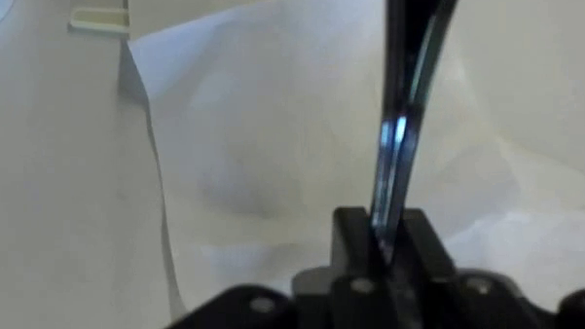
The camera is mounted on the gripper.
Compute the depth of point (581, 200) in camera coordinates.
Approx. 253 mm.
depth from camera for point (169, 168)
Approx. 270 mm.
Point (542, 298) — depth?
Approx. 239 mm.
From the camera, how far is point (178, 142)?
Approx. 274 mm.
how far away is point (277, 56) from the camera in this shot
Approx. 281 mm.
